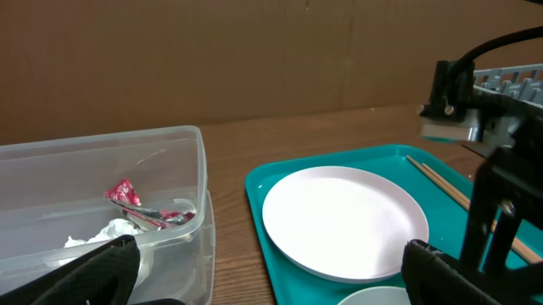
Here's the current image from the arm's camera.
Of the two, the point at (180, 22) and the point at (165, 268), the one nearest the camera is the point at (165, 268).
Between the point at (232, 248) and the point at (317, 99), the object deeper in the scene is the point at (317, 99).
Comparing the point at (353, 219) and the point at (195, 99), the more distant object is the point at (195, 99).
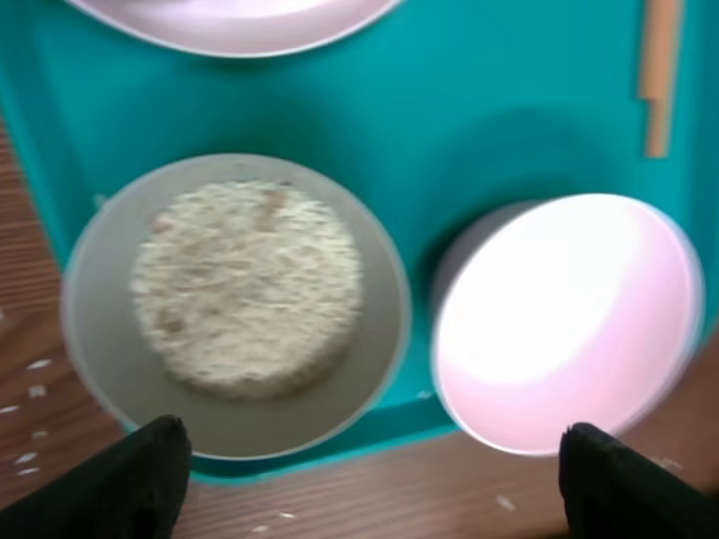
Of the two, the point at (486, 496) and the point at (553, 313), the one nearest the camera is the point at (553, 313).
Between the point at (607, 449) and the point at (376, 145), the object deeper in the scene is the point at (376, 145).
Comparing the point at (288, 65) and the point at (638, 425), the more distant object is the point at (638, 425).
